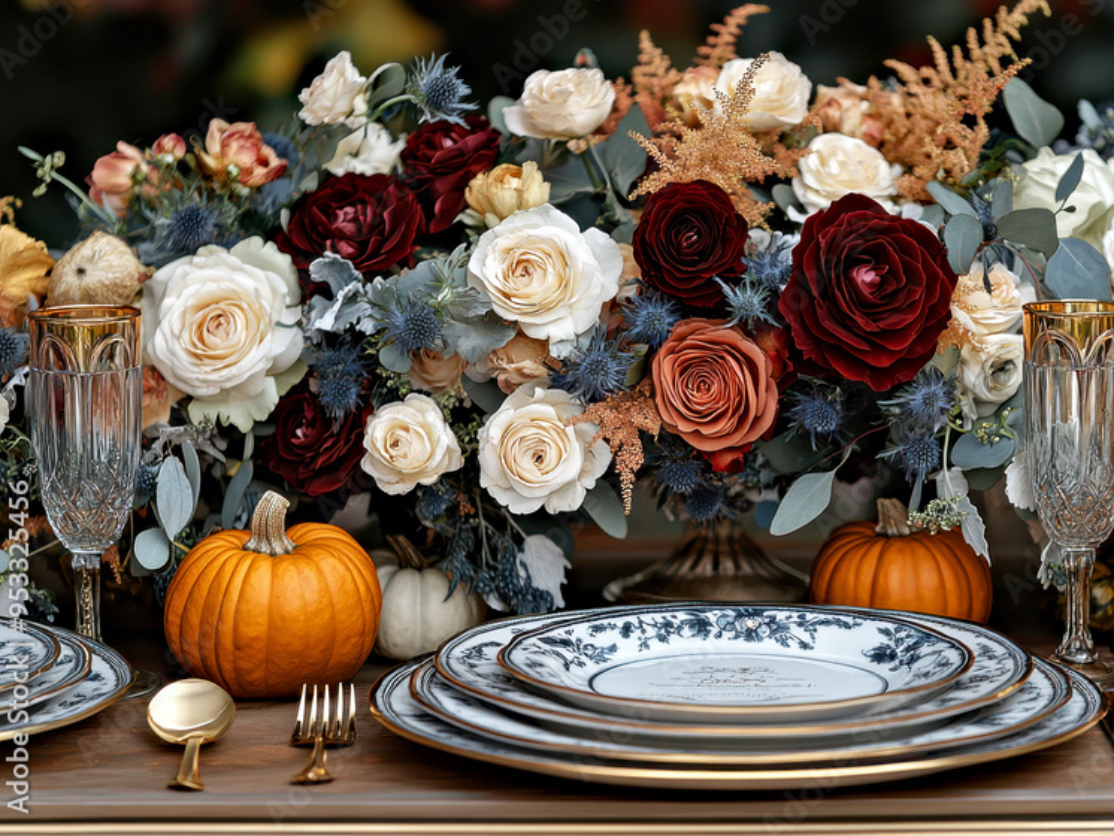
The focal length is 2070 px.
> Tell me the depth offset from the blue and white floral plate at pixel (710, 771) to the orange pumpkin at pixel (274, 605).
13.3 cm
> Camera-to-stacked plate at pixel (733, 694) range?
93.8 cm
> Straight-line distance, the orange pumpkin at pixel (274, 605) to the blue and white floral plate at pixel (710, 771)?
25.4 cm
> Has point (238, 223) got more than 60 cm of space between it and the camera? Write 1 for yes and 0 for no.
1
> From this vantage point, how far off is point (835, 170)?
110.9 cm
> Find the depth of point (972, 593).
110.0 cm
> What's the camera depth reading for point (265, 360)?
104.8 cm
> How far is it from the stacked plate at pixel (733, 694) over to point (265, 360)?
30.4 cm
